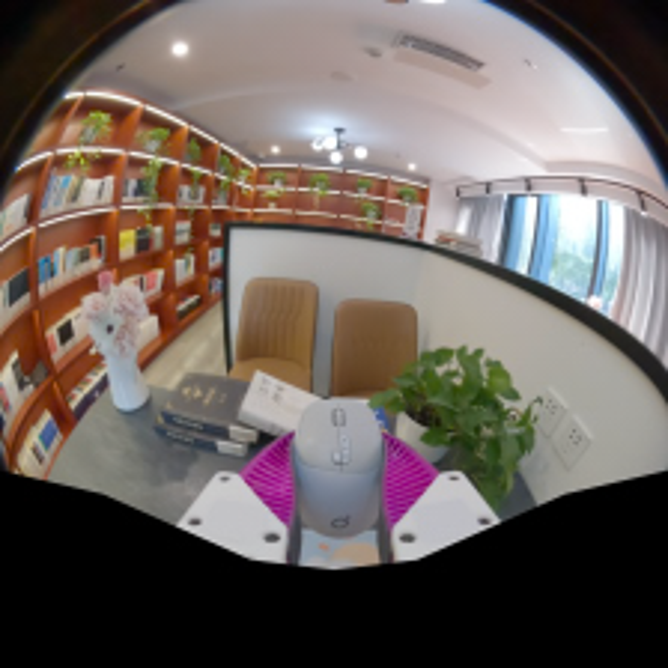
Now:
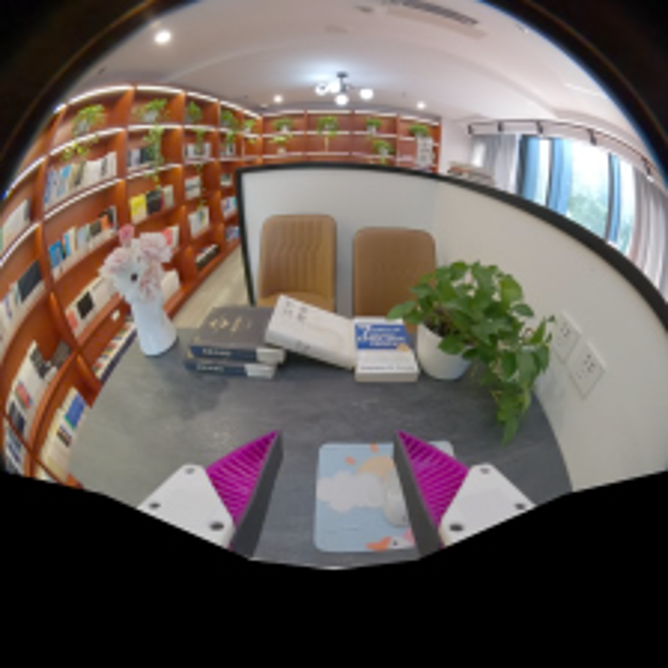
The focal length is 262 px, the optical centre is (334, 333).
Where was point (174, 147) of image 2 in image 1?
[170, 185]
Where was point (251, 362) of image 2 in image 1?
[223, 438]
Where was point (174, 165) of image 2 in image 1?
[167, 205]
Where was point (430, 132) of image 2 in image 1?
[419, 195]
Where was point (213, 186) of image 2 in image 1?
[202, 234]
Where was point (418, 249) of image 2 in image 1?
[401, 322]
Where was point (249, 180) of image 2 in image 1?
[236, 236]
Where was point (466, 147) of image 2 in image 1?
[453, 211]
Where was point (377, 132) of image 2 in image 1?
[366, 194]
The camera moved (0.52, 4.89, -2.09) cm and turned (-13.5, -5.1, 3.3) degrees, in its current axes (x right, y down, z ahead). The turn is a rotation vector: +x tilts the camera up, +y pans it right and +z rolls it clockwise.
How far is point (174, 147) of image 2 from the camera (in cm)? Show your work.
Match in image 1: (170, 185)
Lens distortion: too large to triangulate
Estimated depth ~ 157.2 cm
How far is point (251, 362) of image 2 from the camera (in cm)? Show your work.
Match in image 1: (223, 438)
Lens distortion: too large to triangulate
Estimated depth ~ 56.6 cm
